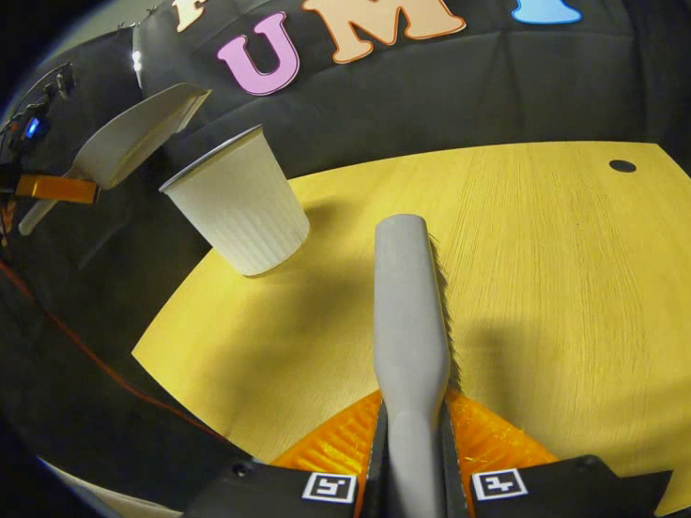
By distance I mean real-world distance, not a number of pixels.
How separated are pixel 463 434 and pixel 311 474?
5.8cm

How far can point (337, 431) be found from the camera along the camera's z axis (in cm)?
10.0

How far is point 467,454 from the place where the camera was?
0.250 ft

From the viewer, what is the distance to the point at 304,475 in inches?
2.53

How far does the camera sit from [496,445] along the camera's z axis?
78 mm

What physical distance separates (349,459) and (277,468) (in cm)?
2.7

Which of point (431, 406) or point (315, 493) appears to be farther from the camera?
point (431, 406)

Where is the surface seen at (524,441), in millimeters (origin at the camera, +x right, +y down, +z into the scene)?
(59, 71, 75)

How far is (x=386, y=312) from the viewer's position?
0.439 ft

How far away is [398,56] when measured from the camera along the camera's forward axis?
0.461 m

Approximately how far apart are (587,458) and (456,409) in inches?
2.44

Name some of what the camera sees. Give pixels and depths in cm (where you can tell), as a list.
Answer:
- desktop (608,299)
- broom (409,318): 12.7 cm

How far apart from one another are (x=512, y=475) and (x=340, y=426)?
0.069 metres

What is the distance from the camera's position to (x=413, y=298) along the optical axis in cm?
13.4

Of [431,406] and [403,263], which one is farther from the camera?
[403,263]

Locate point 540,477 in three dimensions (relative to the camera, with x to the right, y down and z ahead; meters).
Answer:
(0.047, 0.064, 0.048)

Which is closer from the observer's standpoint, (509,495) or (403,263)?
(509,495)

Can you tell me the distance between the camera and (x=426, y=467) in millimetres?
78
